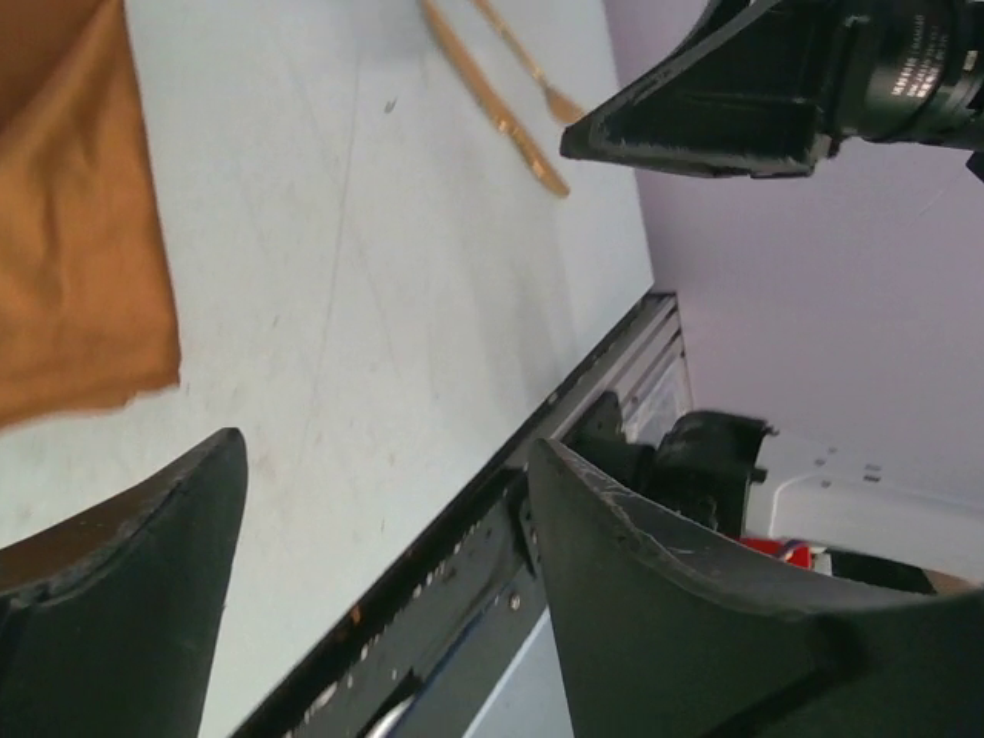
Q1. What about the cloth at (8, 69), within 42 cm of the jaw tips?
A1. yes

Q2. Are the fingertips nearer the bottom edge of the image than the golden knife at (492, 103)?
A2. Yes.

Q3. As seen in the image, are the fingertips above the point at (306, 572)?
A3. Yes.

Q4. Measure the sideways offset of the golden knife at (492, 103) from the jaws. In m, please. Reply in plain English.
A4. For the fingers to line up with the golden knife at (492, 103), the hand should shift 0.075 m to the right.

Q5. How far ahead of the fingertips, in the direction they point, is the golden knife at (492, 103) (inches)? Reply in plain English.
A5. For the fingertips to be even with the golden knife at (492, 103), the arm must advance 14.9 in.

